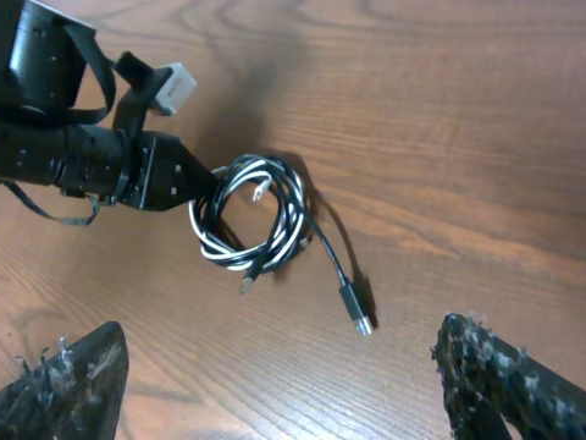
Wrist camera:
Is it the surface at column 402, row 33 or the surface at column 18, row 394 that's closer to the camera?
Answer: surface at column 18, row 394
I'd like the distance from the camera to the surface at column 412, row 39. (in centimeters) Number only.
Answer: 37.7
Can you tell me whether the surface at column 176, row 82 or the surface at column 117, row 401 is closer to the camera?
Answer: surface at column 117, row 401
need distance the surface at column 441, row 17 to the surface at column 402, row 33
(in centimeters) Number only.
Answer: 3.6
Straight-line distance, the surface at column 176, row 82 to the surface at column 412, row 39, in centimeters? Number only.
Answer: 22.3
